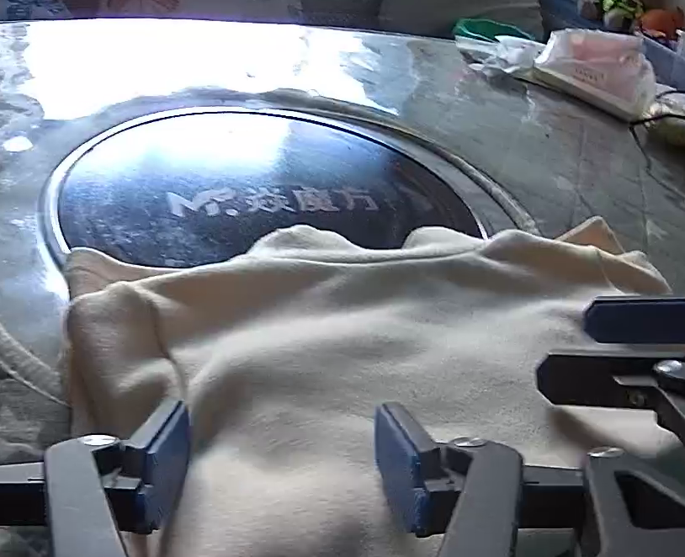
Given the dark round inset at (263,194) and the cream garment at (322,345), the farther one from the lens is the dark round inset.
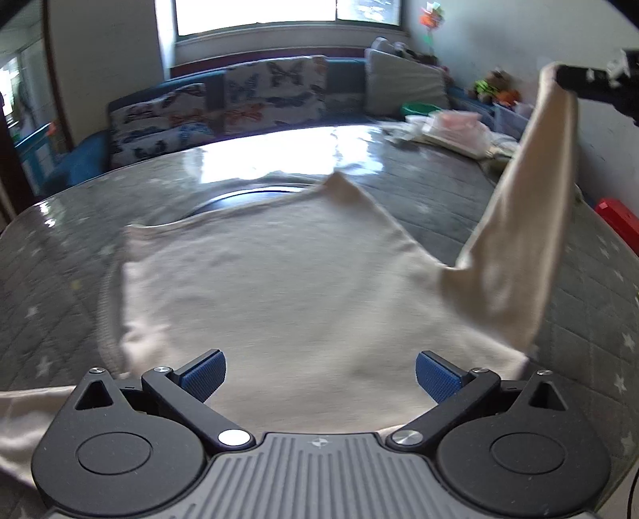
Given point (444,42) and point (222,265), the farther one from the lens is point (444,42).
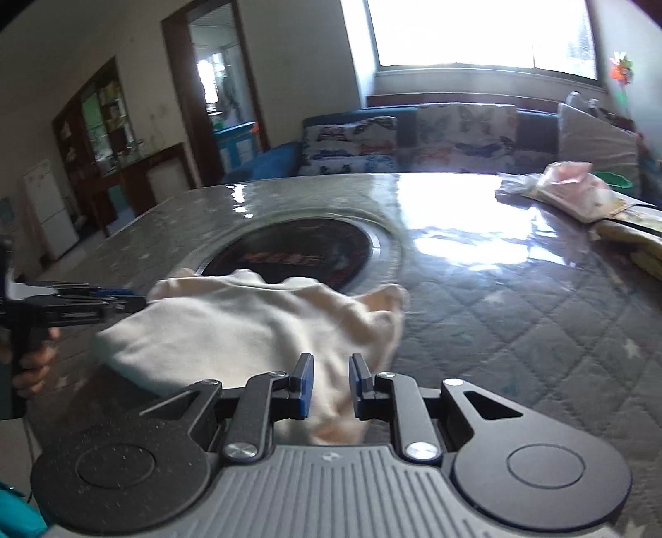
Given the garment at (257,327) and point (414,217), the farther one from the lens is point (414,217).
